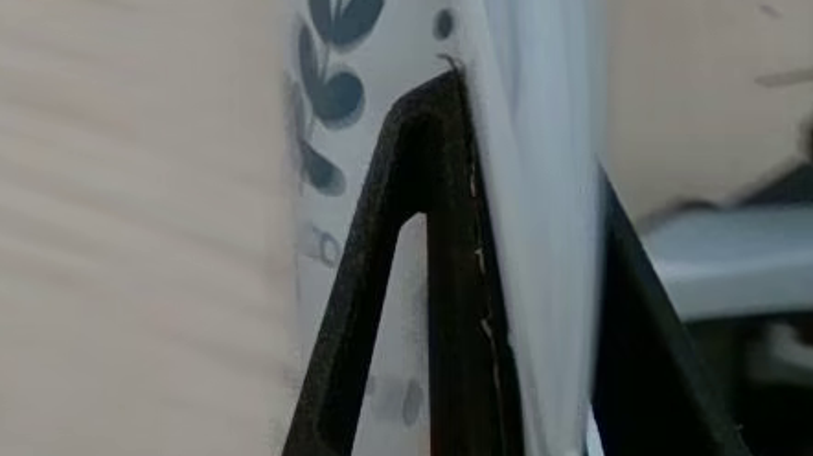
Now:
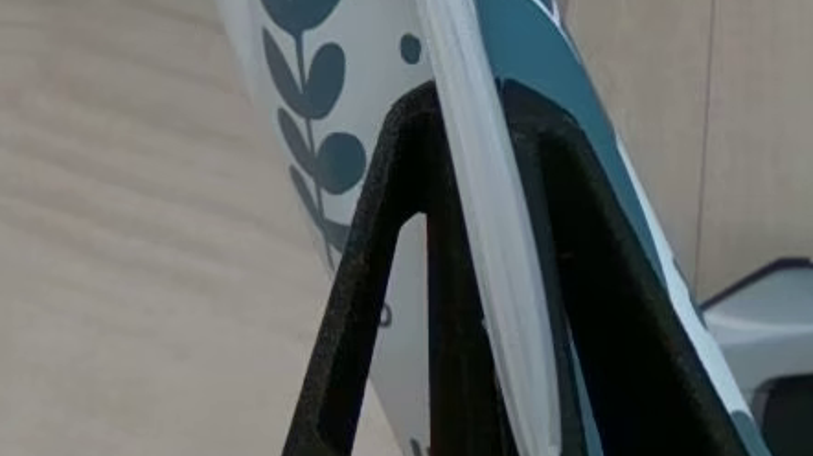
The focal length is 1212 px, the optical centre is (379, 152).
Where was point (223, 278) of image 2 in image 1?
[91, 271]
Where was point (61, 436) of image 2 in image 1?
out of view
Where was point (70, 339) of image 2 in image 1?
out of view
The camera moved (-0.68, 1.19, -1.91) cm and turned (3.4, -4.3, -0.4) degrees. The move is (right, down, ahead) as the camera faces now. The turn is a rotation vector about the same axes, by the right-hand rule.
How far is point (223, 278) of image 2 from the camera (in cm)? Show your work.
Match in image 1: (91, 271)
Lens distortion: small
Without the rotation = (91, 271) rotated by (-3.4, 4.3, 0.4) degrees = (183, 340)
Disparity in y = 340 - 278 = 62 px
Pixels from centre = 340 - 152 = 188 px
Depth = (focal length * move down - pixels from centre * move ahead) / disparity = (1212 * 1.19 - 188 * (-1.91)) / 62 = (1442.28 - (-359.08)) / 62 = 1801.36 / 62 = 29.1 cm
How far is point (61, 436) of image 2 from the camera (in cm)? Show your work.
Match in image 1: out of view, so can't triangulate
Depth: about 27.0 cm
